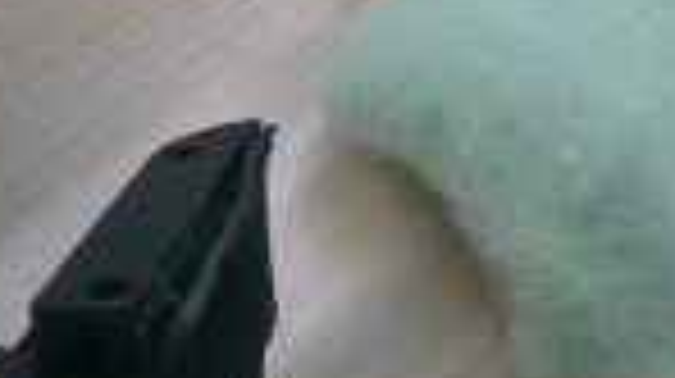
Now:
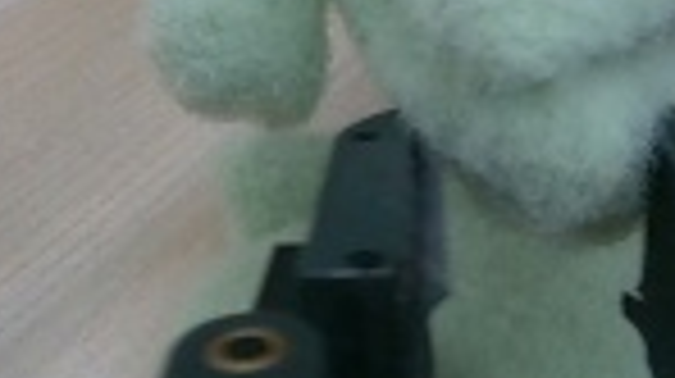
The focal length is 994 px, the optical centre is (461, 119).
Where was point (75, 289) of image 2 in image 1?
[237, 21]
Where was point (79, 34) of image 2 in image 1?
out of view
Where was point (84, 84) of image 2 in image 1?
out of view
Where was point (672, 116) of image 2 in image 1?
moved
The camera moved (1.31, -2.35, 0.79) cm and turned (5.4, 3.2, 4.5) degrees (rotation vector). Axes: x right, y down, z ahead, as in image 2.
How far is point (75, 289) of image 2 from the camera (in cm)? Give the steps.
Same point in image 1: (237, 21)
Lens distortion: small
Corrected for the turn = (237, 21) rotated by (-5.4, -3.2, -4.5) degrees = (175, 134)
Shift in y = 134 − 289 = -155 px
Pixels from centre = 134 − 119 = 15 px
Depth = (focal length × move down − pixels from centre × move ahead) / shift = (994 × (-2.35) − 15 × 0.79) / (-155) = (-2335.9 − 11.85) / (-155) = -2347.75 / (-155) = 15.1 cm
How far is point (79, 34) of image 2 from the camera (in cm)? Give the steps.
Same point in image 1: out of view, so can't triangulate
Depth ≈ 18.0 cm
